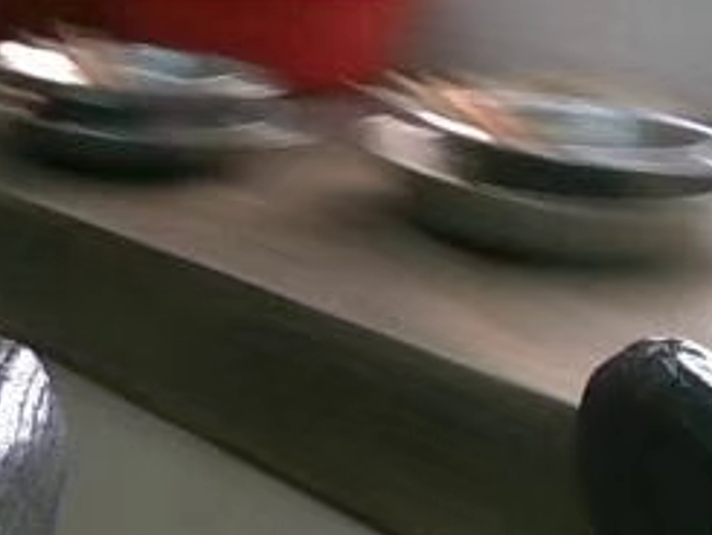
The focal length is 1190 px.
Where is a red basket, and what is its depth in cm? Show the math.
Pixel: (312, 18)
Opposite edges: (96, 14), (410, 18)
Size in the image = sqrt((410 - 96)**2 + (18 - 14)**2) = 314 px
Physical size ~ 24.5 cm
Depth = focal length * physical size / size in the image = 1190 * 24.5 / 314 = 92.9 cm
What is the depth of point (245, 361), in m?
0.50
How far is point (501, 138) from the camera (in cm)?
54.1
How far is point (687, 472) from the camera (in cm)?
8.5
